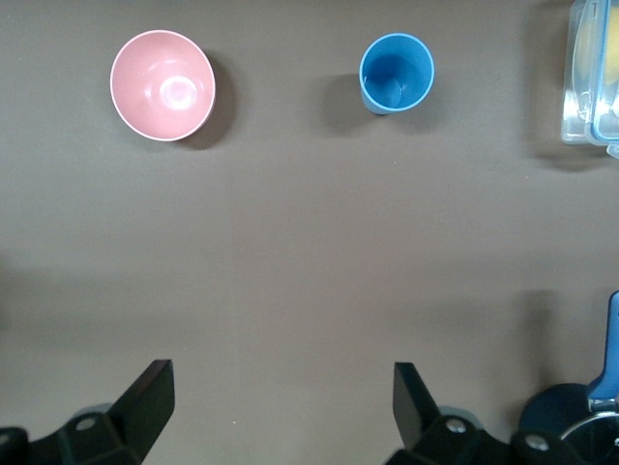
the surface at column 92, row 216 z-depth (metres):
0.559
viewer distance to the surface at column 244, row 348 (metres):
0.581
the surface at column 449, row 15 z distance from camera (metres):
0.504
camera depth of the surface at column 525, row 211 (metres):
0.538
